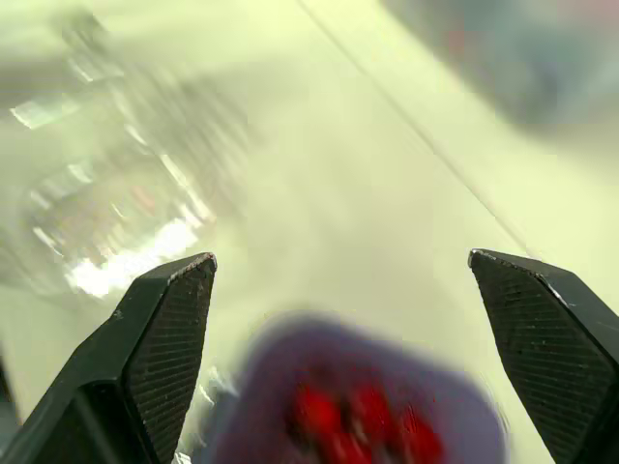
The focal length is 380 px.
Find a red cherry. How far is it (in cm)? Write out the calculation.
Position in the image: (340, 447)
Edges: (321, 448), (368, 448)
Span in the image = 368 - 321 = 47 px
Actual span ~ 2.7 cm
Distance = focal length * actual span / span in the image = 380 * 2.7 / 47 = 21.8 cm
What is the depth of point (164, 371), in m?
0.07
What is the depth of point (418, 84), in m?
0.40
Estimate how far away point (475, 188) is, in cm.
34.6
